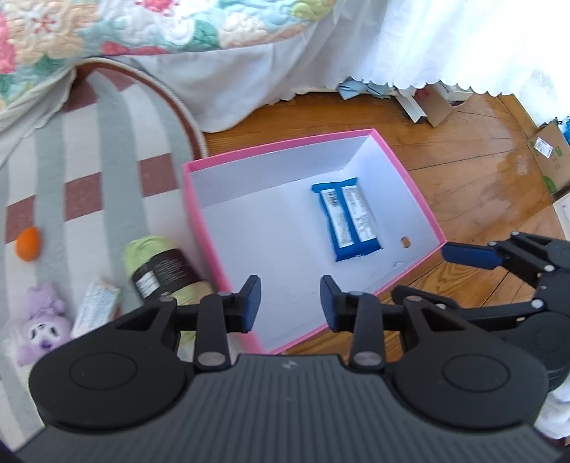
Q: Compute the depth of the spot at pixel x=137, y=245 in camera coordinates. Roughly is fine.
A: 0.25 metres
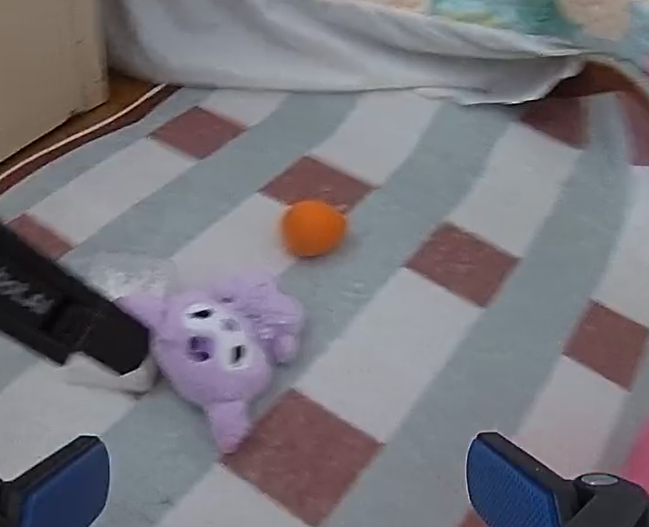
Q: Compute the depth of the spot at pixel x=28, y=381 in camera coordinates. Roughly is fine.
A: 0.39 metres
